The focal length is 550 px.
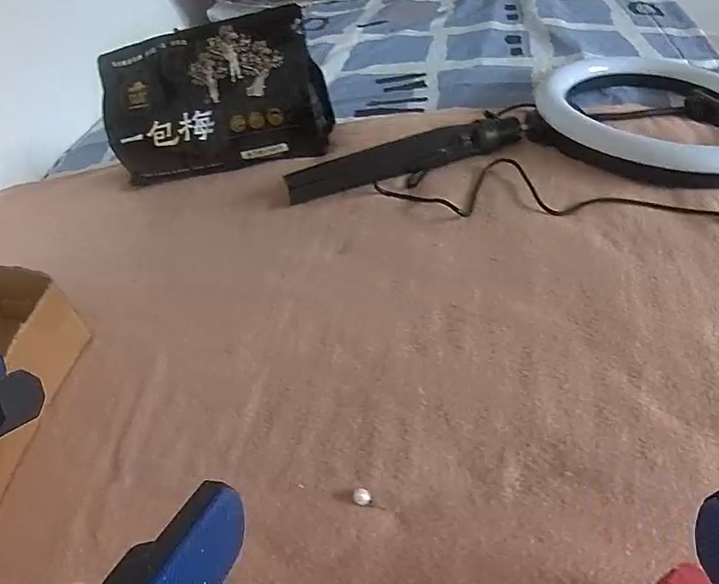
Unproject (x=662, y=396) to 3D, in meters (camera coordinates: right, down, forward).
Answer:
(0.166, 0.057, 0.265)

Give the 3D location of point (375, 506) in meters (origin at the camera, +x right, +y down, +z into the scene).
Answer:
(0.005, 0.110, 0.267)

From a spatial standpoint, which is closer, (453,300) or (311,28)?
(453,300)

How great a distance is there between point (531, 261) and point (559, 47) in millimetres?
452

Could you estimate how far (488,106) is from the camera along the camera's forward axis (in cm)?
55.5

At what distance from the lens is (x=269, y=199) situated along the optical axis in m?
0.492

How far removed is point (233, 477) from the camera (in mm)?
299

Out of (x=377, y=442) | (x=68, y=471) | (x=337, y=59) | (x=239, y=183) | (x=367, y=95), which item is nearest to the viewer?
(x=377, y=442)

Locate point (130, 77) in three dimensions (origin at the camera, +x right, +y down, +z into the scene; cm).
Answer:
(-24.7, -22.1, 50.7)

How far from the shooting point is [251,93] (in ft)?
1.626

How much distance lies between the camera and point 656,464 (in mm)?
240

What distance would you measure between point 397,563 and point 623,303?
212mm

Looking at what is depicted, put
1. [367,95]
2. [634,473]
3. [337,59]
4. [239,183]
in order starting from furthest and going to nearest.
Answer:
[337,59] > [367,95] > [239,183] > [634,473]

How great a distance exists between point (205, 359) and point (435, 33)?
25.01 inches

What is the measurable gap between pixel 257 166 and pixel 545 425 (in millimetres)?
388

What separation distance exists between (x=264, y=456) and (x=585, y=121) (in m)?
0.363

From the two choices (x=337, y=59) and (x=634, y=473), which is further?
(x=337, y=59)

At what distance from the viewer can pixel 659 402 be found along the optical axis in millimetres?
263

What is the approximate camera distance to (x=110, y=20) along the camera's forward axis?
877 mm

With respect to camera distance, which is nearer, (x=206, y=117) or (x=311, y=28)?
(x=206, y=117)

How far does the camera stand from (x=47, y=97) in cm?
76.5

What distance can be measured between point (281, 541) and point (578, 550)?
15.1 centimetres

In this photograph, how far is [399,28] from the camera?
0.813 m
